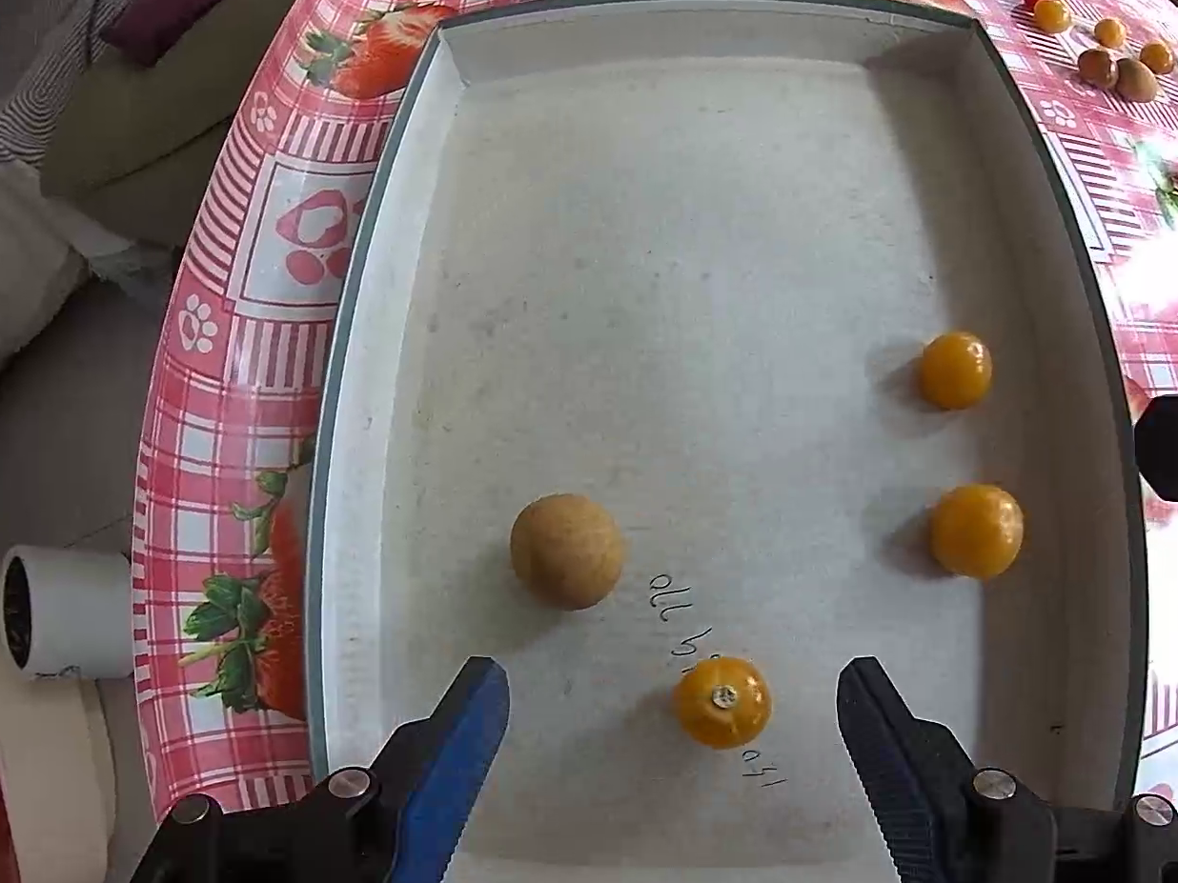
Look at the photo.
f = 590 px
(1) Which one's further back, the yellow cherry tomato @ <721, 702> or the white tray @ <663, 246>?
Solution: Between the yellow cherry tomato @ <721, 702> and the white tray @ <663, 246>, the more distant from the lens is the white tray.
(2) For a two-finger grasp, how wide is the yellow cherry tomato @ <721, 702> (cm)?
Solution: Width-wise, the yellow cherry tomato @ <721, 702> comes in at 2.2 cm.
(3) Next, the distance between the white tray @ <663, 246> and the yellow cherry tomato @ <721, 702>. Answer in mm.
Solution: The vector from the white tray @ <663, 246> to the yellow cherry tomato @ <721, 702> has a length of 131 mm.
